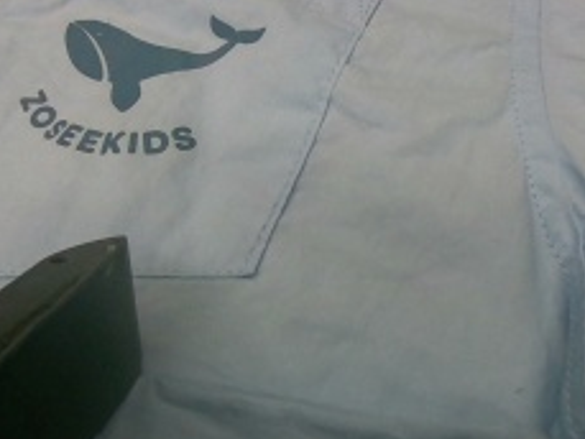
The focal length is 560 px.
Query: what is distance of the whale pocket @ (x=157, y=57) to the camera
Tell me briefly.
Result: The whale pocket @ (x=157, y=57) sits about 12.9 centimetres away.
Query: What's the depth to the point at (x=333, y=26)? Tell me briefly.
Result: Its depth is about 12.9 centimetres.
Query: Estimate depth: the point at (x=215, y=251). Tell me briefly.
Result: 10.5 centimetres or so.
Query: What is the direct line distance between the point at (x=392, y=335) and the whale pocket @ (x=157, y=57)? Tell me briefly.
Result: ~8.1 centimetres
